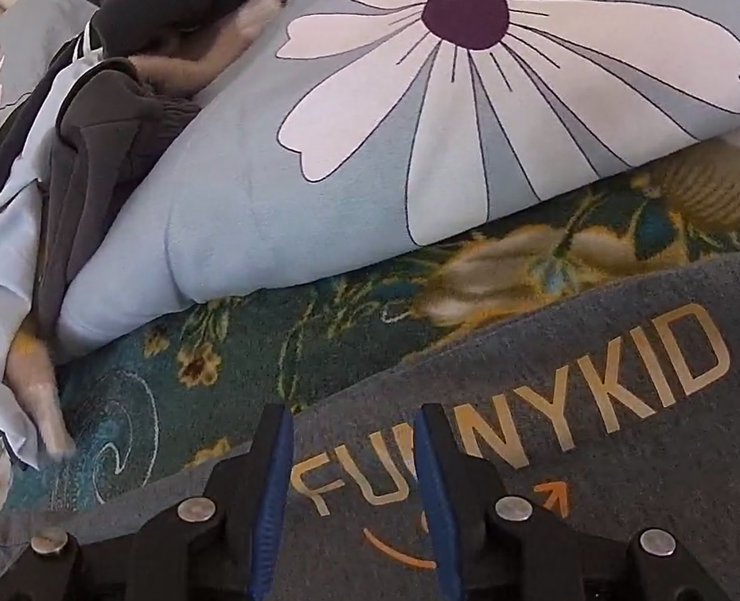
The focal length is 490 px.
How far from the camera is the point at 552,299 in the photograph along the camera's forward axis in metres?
0.168

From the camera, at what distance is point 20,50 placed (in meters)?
0.675

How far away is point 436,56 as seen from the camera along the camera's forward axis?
0.162m

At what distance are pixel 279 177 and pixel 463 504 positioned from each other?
0.156 meters

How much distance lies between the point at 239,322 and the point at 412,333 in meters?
0.108

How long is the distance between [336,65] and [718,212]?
0.540 feet

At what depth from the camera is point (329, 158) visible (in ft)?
0.613

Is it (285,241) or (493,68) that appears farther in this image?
(285,241)

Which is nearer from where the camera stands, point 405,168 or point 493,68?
point 493,68

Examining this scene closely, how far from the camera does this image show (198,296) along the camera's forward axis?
0.260m

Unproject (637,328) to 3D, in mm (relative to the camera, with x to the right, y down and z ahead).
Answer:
(78, 8, 127)

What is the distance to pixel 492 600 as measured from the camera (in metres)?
0.068

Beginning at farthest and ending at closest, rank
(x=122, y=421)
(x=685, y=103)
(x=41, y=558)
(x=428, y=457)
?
(x=122, y=421), (x=685, y=103), (x=428, y=457), (x=41, y=558)

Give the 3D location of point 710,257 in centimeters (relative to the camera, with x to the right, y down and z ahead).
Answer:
(11.9, -1.4, 14.1)

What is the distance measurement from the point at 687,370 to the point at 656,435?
20 mm

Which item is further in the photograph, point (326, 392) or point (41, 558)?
point (326, 392)

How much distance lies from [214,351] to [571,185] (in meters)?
0.198

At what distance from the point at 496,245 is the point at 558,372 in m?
0.070

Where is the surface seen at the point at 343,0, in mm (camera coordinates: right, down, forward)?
(-12, -151, 214)

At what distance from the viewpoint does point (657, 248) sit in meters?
0.153

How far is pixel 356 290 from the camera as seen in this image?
0.220 m

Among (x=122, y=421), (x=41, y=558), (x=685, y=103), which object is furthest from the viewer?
(x=122, y=421)

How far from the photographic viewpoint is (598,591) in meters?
0.068
